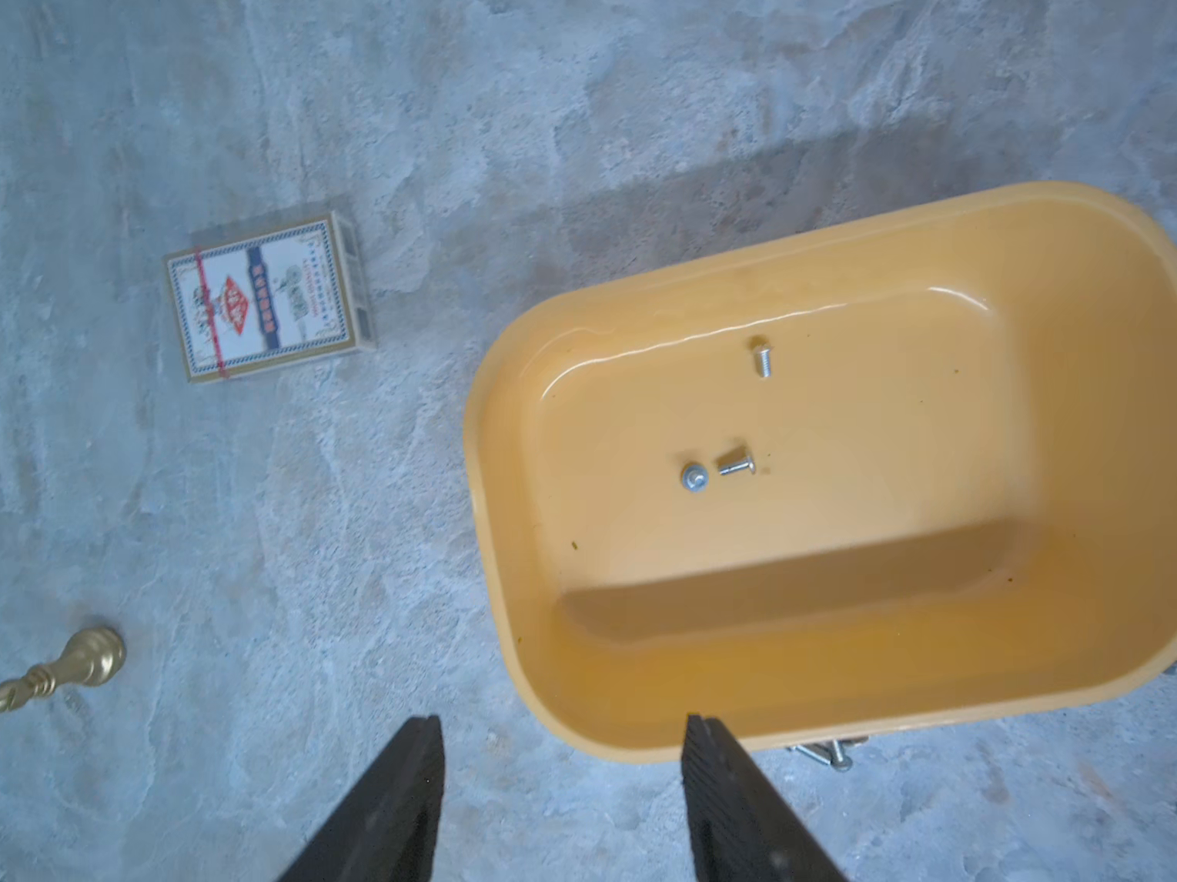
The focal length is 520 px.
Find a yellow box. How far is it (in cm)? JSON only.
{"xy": [1160, 342], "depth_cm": 16.8}
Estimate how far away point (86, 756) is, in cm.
28.6
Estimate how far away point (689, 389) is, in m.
0.24
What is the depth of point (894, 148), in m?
0.22
